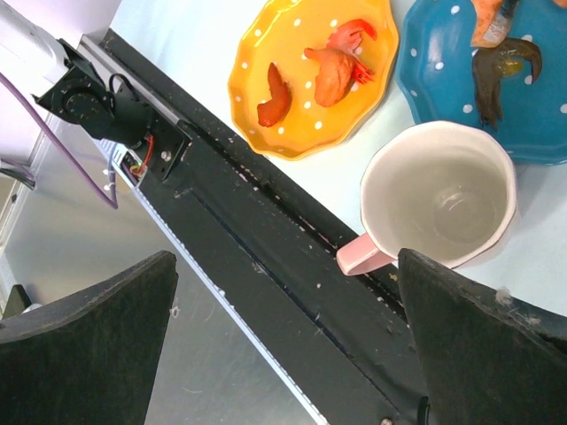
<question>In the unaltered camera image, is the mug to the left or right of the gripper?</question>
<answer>right</answer>
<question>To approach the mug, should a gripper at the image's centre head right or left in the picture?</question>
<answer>right</answer>
